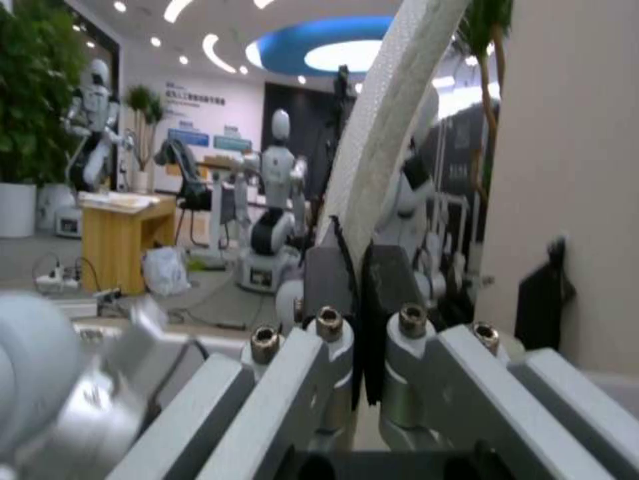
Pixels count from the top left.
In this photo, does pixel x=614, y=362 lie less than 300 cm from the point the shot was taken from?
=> Yes.
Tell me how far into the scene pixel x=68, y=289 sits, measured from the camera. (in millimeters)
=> Roughly 1838 mm from the viewpoint.
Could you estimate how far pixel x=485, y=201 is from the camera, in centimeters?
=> Its depth is about 210.5 cm.
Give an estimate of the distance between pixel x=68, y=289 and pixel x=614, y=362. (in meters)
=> I get 2.572 m.
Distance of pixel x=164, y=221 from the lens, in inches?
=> Looks like 90.3 in.
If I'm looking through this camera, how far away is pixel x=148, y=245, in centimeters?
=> Roughly 210.3 cm.
